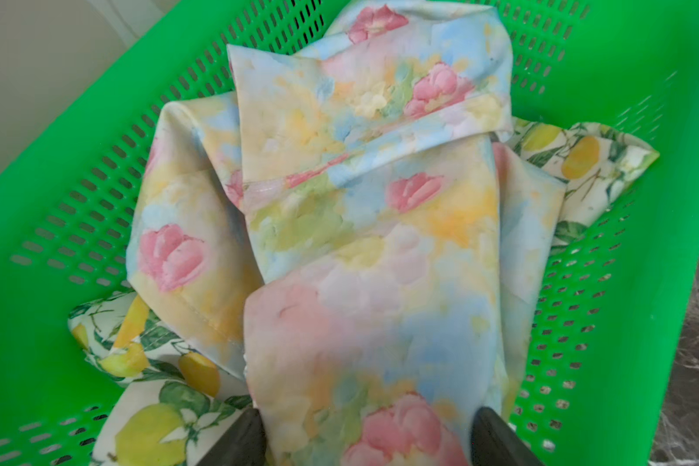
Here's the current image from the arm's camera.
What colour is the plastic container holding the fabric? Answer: The container is bright green.
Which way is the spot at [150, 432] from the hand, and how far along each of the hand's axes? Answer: For the tool tip to get to the spot at [150, 432], move it 8.0 cm to the left, 1.6 cm down and 1.1 cm forward.
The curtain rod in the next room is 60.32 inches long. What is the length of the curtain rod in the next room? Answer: 60.32 inches
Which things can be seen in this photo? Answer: A green plastic basket, a pastel floral cloth, lemon-print fabric and two dark gripper tips are in view.
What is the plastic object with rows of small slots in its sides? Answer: A laundry basket
